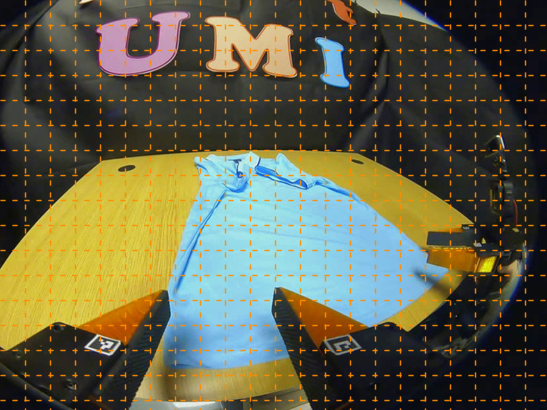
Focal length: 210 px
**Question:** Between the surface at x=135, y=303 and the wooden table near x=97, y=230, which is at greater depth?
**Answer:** The wooden table near x=97, y=230.

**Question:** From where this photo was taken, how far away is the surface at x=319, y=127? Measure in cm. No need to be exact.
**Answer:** 80 centimetres.

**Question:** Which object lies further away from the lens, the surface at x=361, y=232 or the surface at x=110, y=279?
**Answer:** The surface at x=361, y=232.

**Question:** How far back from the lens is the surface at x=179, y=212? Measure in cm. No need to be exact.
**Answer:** 34 centimetres.

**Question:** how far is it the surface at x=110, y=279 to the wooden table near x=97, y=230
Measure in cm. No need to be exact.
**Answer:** 13 centimetres.

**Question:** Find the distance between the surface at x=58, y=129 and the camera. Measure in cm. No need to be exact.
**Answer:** 37 centimetres.

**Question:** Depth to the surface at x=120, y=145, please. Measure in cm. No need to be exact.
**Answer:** 55 centimetres.

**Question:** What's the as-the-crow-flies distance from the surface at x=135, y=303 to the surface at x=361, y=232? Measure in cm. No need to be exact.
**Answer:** 34 centimetres.

